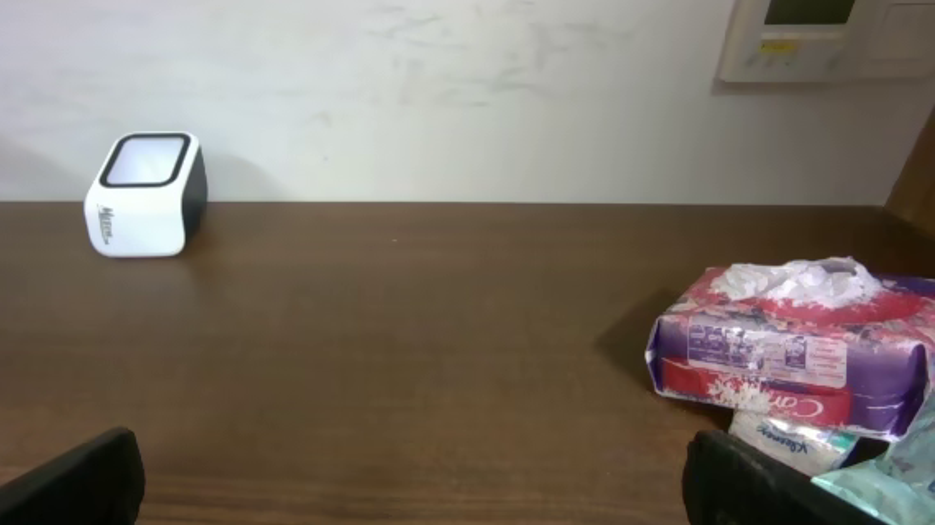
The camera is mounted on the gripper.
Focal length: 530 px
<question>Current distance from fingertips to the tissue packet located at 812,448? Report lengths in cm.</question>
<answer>29.4 centimetres</answer>
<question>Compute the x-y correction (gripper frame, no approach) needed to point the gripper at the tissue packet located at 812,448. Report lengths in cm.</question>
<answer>right by 21.7 centimetres and down by 13.5 centimetres</answer>
